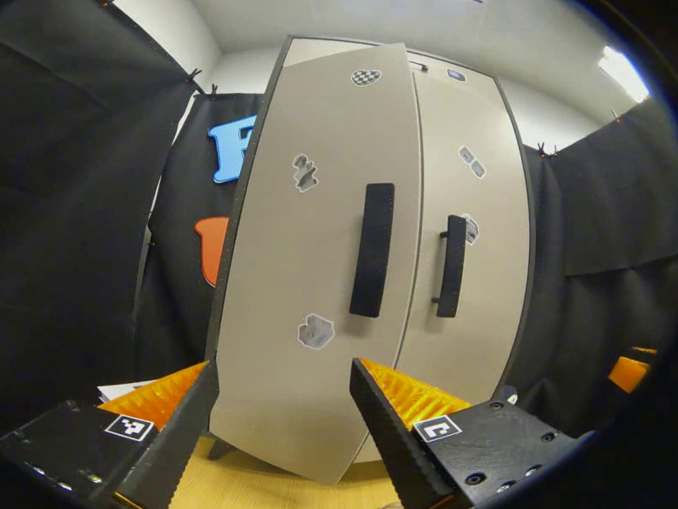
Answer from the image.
what depth is the spot at pixel [215, 88] at
=> As far as I can tell, the spot at pixel [215, 88] is 1092 mm from the camera.
Looking at this photo, what's the depth of the spot at pixel [94, 389]?
=> The distance between the camera and the spot at pixel [94, 389] comes out to 541 mm.
please estimate depth for the spot at pixel [202, 134]
=> In this image, the depth of the spot at pixel [202, 134] is roughly 1010 mm.
How far back from the lens is the spot at pixel [238, 85]?
=> The spot at pixel [238, 85] appears at a camera distance of 1718 mm.
